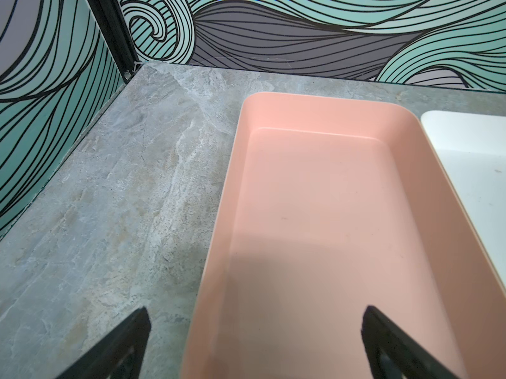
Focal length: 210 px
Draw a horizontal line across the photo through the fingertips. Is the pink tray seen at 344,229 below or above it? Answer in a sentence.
The pink tray seen at 344,229 appears above the fingertips in the photo.
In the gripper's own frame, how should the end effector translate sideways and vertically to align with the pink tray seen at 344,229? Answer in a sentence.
Move 8.0 centimeters right and 2.5 centimeters down.
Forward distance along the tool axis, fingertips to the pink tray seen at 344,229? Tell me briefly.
Something like 9.3 centimeters.
